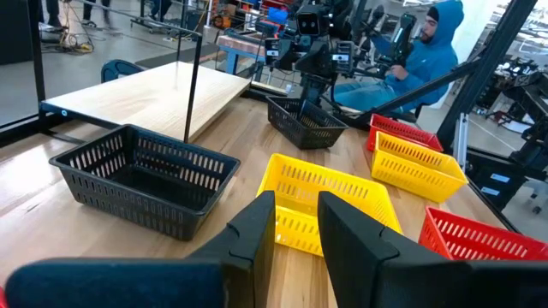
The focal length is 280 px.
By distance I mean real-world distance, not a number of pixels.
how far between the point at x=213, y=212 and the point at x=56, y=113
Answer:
25.4 centimeters.
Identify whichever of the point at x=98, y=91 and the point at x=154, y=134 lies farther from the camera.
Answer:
The point at x=98, y=91.
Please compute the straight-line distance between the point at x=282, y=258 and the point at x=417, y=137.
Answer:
51.6 centimeters.
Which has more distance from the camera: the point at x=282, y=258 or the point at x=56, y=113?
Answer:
The point at x=56, y=113.
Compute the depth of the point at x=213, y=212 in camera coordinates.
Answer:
32.6 centimeters.
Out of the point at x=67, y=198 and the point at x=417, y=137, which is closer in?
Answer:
The point at x=67, y=198.
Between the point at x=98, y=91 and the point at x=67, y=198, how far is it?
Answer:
21.2 centimeters.
